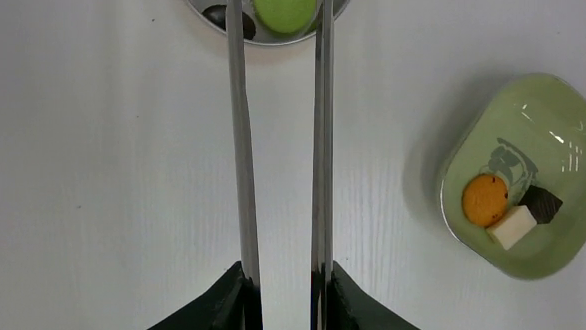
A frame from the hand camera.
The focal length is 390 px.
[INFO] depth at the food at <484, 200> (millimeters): 325
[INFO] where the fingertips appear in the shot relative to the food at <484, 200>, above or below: below
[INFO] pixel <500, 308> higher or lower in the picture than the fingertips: lower
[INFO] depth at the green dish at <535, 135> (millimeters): 325
